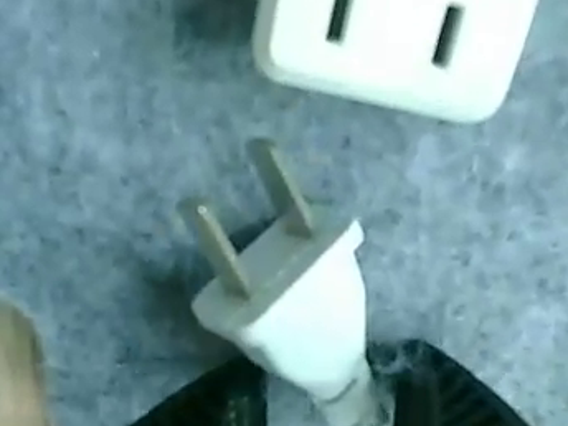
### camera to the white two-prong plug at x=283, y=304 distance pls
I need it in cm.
Around 9.5 centimeters.

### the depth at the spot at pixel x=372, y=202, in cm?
Around 10.6 centimeters.

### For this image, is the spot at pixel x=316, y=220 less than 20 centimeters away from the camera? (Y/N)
Y.

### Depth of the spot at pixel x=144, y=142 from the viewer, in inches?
Around 4.2 inches.

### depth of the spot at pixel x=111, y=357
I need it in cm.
Around 12.2 centimeters.

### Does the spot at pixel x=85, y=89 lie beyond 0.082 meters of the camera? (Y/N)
Y.

